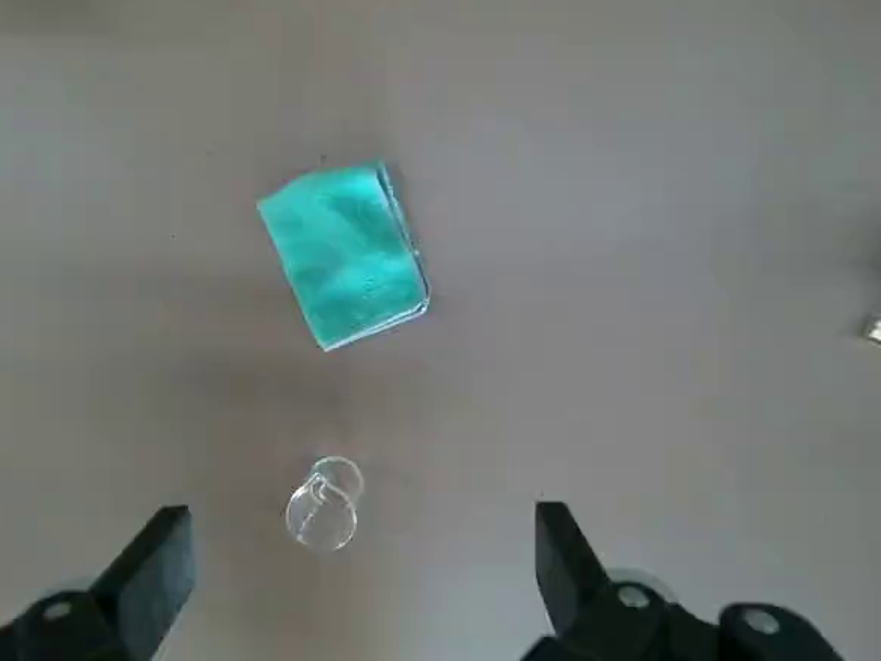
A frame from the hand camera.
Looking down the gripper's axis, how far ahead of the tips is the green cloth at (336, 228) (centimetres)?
36.1 cm forward.
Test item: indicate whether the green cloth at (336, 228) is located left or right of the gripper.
Left, I think.
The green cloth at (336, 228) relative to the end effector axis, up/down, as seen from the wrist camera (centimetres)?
Should be 7.8 cm up.
